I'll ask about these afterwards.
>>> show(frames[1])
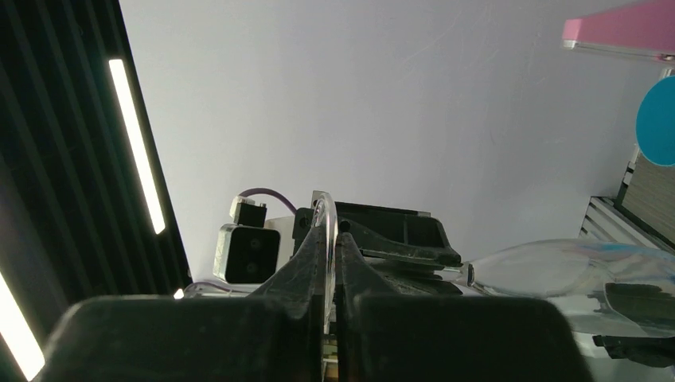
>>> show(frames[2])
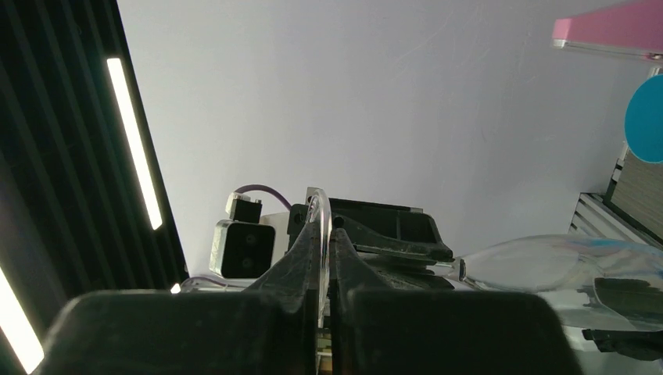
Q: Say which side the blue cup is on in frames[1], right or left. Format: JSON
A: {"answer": "right"}
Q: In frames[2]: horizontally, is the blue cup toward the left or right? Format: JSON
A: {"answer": "right"}
